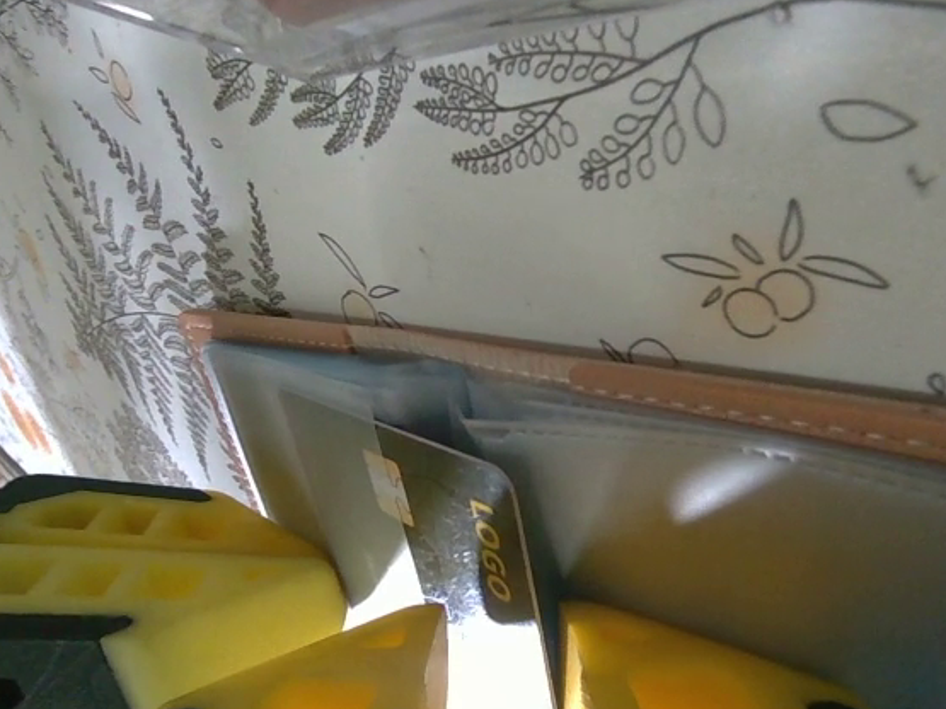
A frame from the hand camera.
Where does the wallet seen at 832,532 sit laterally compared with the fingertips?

3.2 cm right, approximately.

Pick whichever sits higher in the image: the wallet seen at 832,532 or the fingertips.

The wallet seen at 832,532 is higher in the image.

